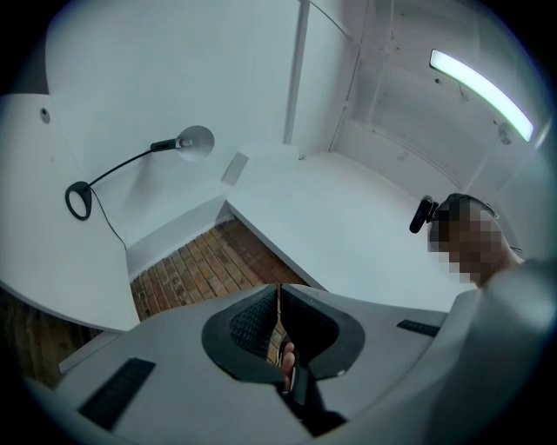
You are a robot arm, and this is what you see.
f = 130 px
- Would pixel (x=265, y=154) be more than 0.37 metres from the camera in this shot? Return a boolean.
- True
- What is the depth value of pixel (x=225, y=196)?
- 0.75 metres.
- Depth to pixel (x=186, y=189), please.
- 0.67 metres.
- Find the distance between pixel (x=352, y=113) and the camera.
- 1.19 metres.
